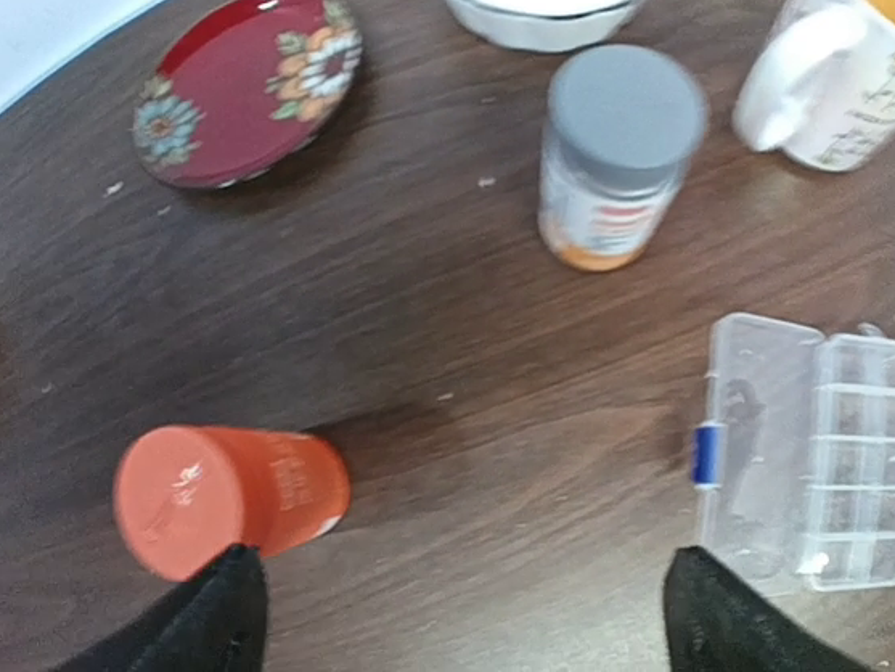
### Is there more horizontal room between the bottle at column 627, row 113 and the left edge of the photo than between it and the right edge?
Yes

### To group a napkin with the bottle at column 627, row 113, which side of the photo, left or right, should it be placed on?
Right

